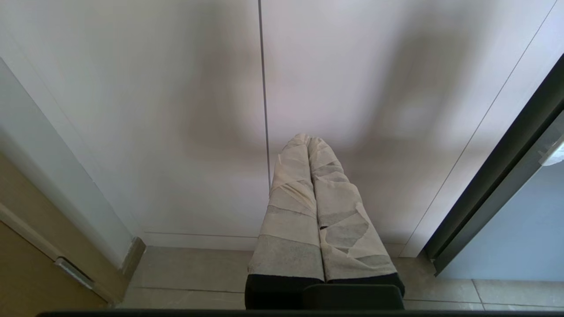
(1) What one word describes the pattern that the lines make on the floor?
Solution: Tiled
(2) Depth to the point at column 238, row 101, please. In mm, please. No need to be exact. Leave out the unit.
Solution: 604
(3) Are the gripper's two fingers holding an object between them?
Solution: No, the two fingers are together with nothing held between them.
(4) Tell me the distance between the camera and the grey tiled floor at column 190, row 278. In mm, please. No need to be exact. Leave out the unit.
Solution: 1032
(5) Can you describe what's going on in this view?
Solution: Two gripper fingers wrapped in pale, tape-like material point toward a plain white panelled surface with a dark vertical seam. A strip of tiled floor runs along the bottom of that surface. There is a brown wood-like surface at the lower left and a dark-framed grey panel on the right.
